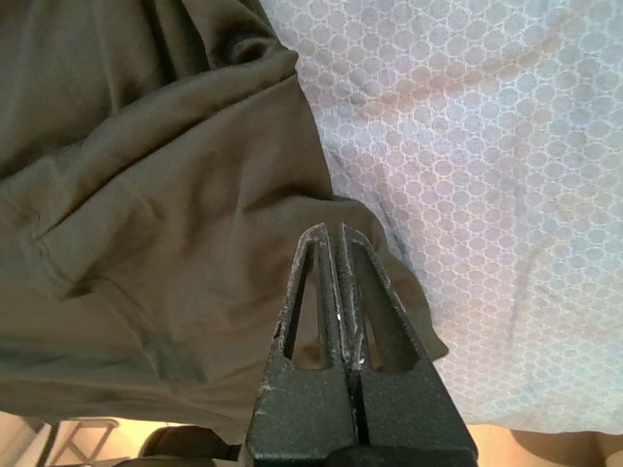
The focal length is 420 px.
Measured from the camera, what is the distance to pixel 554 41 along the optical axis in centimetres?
15.0

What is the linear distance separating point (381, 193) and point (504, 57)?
0.231 feet

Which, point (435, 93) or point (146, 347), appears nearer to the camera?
point (435, 93)

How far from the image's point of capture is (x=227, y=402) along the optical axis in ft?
0.937

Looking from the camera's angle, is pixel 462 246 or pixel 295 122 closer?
pixel 295 122

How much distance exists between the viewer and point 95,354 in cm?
27.3

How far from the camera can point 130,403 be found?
0.309 meters

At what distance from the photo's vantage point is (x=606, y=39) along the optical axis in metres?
0.146

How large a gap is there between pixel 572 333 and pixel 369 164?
0.139m

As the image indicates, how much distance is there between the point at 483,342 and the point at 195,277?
158 mm

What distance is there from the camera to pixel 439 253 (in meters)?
0.198

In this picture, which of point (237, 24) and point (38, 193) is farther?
point (38, 193)

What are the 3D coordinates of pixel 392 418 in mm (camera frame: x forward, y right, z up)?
(72, 14, -32)

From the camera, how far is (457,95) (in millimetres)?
166

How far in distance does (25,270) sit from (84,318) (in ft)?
0.142

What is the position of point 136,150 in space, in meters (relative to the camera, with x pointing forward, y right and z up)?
(0.168, -0.073, 0.034)

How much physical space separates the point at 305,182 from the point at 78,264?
0.395 feet

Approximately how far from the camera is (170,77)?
16.7 cm

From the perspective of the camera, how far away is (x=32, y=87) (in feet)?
0.571

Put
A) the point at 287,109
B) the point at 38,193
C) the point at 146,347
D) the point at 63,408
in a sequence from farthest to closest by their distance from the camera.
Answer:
the point at 63,408 > the point at 146,347 > the point at 38,193 > the point at 287,109

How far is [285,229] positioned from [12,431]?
1770mm

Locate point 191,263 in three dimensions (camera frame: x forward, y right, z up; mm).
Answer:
(208, -62, -15)

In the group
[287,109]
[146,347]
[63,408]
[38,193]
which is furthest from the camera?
[63,408]
